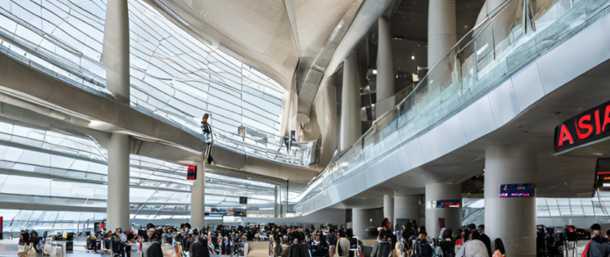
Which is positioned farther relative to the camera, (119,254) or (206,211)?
(206,211)

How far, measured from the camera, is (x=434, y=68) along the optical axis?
17.1 m

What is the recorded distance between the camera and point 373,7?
3222 centimetres

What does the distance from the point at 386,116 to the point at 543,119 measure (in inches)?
357

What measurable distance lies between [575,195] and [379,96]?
34.7ft

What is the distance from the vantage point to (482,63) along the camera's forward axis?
13964mm

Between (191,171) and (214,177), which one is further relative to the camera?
(214,177)

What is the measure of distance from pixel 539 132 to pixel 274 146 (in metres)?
41.9

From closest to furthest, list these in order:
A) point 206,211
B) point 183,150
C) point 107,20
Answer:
point 107,20, point 183,150, point 206,211

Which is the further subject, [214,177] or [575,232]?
[214,177]

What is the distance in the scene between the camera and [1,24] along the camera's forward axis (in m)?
24.7

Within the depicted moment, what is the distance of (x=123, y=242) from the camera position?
2126 cm

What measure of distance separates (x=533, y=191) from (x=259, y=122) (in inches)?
1747

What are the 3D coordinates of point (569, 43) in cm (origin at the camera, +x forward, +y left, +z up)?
(991, -372, 120)

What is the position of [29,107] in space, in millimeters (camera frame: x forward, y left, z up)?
(23196, 9752, 752)

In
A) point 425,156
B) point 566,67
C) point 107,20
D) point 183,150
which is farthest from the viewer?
point 183,150

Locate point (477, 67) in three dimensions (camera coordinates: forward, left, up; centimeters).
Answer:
(1424, -353, 126)

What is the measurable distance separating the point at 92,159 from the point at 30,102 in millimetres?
14721

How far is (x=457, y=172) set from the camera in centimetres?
2173

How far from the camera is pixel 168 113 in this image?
112 ft

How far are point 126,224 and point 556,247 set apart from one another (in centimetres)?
1864

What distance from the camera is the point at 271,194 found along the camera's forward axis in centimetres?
6809

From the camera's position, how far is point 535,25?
36.6ft
